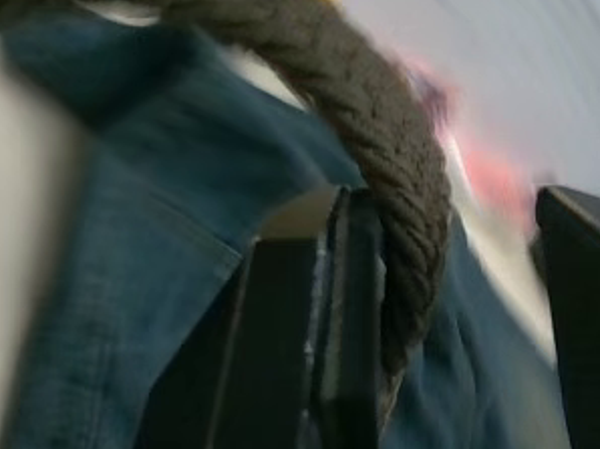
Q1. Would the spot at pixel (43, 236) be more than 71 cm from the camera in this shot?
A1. no

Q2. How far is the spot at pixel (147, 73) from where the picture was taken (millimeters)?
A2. about 339 mm

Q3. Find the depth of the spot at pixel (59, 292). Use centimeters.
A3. about 26.9 cm

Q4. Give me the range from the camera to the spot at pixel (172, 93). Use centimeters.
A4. about 34.1 cm

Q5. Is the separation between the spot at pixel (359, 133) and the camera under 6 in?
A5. yes

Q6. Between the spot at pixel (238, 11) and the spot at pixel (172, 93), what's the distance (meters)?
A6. about 0.264 m

